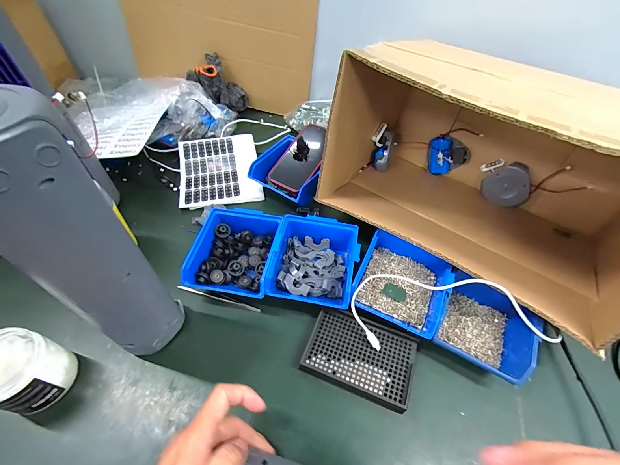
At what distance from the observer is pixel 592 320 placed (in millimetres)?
371

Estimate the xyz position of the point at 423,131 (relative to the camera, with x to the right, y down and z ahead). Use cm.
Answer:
(23.2, -20.6, 61.0)

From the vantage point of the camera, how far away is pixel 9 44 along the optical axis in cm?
37.5

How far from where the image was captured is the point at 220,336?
0.415 m

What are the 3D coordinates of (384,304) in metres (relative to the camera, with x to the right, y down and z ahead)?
(0.107, 0.104, 0.431)

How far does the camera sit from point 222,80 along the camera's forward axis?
719 millimetres

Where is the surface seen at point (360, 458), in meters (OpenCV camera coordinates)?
(0.055, 0.248, 0.328)

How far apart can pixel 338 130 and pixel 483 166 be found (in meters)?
0.331

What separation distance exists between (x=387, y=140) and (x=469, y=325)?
35.1 cm

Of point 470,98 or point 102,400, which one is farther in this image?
point 102,400

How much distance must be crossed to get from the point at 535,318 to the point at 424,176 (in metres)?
0.343

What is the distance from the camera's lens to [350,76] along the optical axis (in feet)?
1.260

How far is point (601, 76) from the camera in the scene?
667 mm

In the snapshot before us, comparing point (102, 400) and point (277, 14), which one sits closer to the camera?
point (102, 400)

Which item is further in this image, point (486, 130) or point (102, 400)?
point (486, 130)

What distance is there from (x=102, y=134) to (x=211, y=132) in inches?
8.28

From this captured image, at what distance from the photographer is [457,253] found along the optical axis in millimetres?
485

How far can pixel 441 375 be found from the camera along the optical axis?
1.253ft

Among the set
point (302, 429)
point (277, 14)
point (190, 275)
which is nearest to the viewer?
point (302, 429)

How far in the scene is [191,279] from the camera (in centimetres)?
42.7

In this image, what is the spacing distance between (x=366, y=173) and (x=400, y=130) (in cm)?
12.6

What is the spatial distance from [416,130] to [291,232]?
0.347 metres

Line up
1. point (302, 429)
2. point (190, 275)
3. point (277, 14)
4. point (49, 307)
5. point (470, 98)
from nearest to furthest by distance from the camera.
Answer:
point (470, 98)
point (302, 429)
point (190, 275)
point (49, 307)
point (277, 14)
